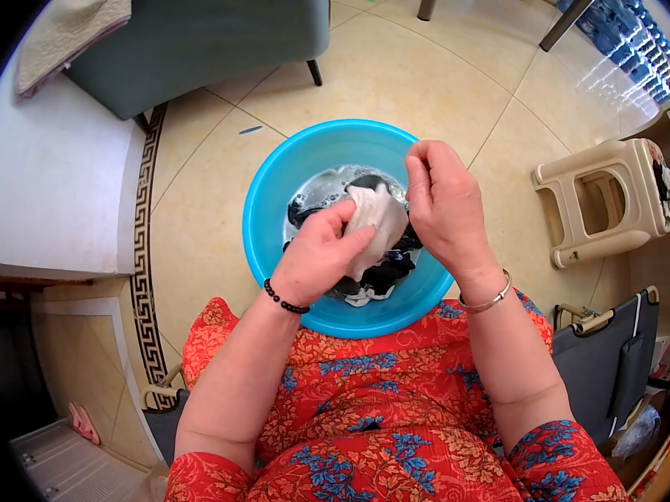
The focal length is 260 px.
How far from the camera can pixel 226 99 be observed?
811 millimetres

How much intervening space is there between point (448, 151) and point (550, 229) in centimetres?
83.8

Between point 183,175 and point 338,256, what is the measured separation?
831mm

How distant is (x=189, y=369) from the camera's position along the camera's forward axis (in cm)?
27.2

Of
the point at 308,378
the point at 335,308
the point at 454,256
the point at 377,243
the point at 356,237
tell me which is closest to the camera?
the point at 454,256

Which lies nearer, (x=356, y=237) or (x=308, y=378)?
(x=356, y=237)

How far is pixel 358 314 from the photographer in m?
0.462

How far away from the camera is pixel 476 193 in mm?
190

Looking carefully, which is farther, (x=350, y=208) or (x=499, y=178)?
(x=499, y=178)

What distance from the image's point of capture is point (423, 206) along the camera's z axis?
206 millimetres

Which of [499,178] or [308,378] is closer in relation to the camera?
[308,378]

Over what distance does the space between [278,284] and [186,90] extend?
44.74 inches

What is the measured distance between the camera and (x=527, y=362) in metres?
0.191

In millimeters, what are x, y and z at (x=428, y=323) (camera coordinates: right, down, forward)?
(142, 112, 370)

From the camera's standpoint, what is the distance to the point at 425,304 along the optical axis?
390 mm

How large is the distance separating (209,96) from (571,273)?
5.185 ft

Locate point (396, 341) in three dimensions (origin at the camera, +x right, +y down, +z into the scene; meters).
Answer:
(0.096, 0.145, 0.386)

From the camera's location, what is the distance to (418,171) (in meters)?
0.215

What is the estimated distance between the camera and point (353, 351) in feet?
1.278

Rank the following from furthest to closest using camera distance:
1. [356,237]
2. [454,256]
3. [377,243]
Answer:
[377,243] > [356,237] > [454,256]

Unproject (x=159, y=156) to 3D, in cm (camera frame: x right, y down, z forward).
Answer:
(-70.0, -37.2, 80.0)

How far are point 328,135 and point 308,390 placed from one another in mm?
429

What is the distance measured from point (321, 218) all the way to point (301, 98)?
2.520ft
